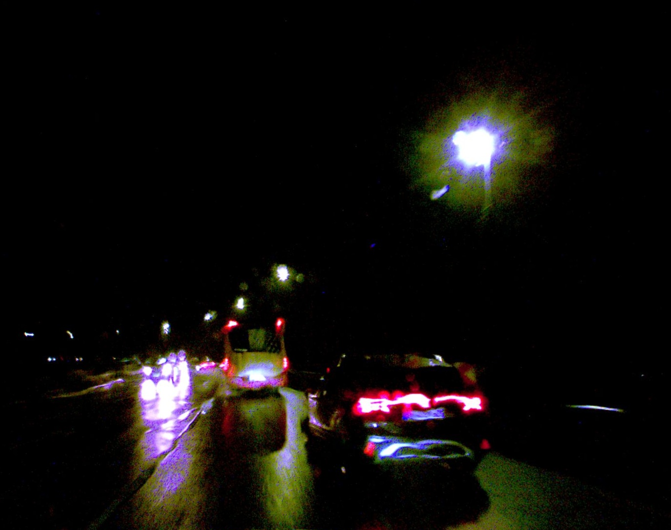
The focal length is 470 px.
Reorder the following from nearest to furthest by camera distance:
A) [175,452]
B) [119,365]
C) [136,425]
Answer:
[175,452] < [136,425] < [119,365]

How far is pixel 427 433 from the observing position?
5.16 meters

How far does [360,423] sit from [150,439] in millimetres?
5128

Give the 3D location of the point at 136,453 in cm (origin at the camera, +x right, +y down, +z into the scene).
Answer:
(-320, 297, 693)

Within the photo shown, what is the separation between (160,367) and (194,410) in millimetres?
21866

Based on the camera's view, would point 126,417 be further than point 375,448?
Yes

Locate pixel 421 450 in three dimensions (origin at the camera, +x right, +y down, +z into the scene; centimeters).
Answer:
(93, 195, 501)

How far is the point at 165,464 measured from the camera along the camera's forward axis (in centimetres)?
622

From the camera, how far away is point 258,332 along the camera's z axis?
18.3m

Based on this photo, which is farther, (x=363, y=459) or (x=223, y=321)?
(x=223, y=321)

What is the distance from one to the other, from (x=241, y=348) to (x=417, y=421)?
44.9 feet

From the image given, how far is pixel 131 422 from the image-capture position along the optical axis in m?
10.6

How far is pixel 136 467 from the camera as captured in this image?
5.96m

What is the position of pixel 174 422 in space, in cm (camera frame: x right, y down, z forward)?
(-390, 372, 1069)

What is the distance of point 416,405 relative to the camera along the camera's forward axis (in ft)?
17.3

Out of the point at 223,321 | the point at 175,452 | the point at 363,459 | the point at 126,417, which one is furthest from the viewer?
the point at 223,321

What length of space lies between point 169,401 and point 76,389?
30.5 feet

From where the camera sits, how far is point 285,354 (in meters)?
18.4

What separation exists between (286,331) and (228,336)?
227 centimetres

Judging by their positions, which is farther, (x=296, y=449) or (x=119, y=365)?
(x=119, y=365)

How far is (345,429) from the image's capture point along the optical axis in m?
5.87

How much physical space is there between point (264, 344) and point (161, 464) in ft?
39.2

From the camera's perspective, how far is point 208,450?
7.40m
